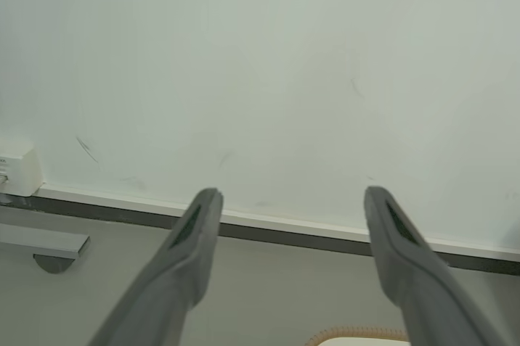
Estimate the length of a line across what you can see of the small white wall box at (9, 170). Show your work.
Physical span ~ 10.7 cm
Edge pixels: (9, 139), (9, 194)
Span in pixels = 194 - 139 = 55 px
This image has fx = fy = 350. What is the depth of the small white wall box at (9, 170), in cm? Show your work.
Distance from the camera = focal length * physical span / span in pixels = 350 * 10.7 / 55 = 68.1 cm
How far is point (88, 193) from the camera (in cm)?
73.3
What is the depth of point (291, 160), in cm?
67.2
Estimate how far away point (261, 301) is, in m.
0.659
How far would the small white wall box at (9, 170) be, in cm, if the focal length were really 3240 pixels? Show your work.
Distance from the camera = focal length * physical span / span in pixels = 3240 * 10.7 / 55 = 630.3 cm
